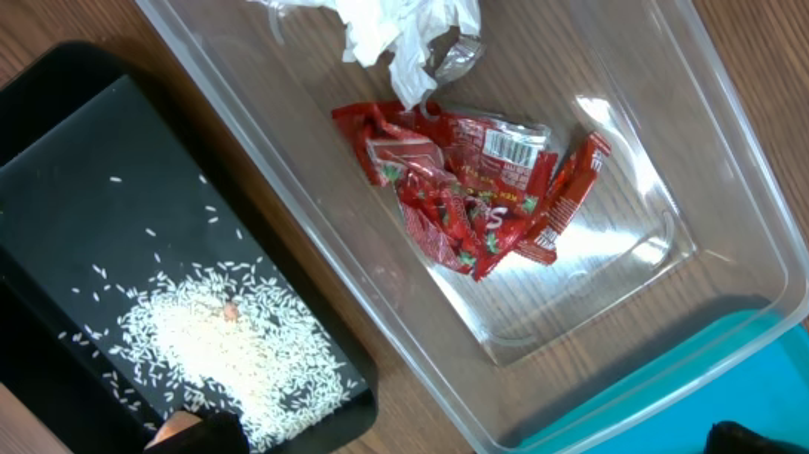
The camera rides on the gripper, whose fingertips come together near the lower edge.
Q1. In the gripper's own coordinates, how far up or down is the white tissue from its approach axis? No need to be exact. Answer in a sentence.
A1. Looking through the wrist camera, the vertical separation between the gripper's forward line and the white tissue is 8 centimetres up.

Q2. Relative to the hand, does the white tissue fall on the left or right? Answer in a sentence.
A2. To center on the white tissue, the arm must translate left.

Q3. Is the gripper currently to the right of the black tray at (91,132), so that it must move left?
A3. Yes

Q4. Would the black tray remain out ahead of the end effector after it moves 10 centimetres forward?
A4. Yes

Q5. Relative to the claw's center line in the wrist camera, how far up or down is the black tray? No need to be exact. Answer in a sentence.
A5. Looking through the wrist camera, the vertical separation between the gripper's forward line and the black tray is 2 centimetres up.

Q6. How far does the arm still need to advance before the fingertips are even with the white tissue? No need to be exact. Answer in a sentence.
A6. Along the gripper's pointing direction, the white tissue lies ahead of the fingertips by 20 centimetres.

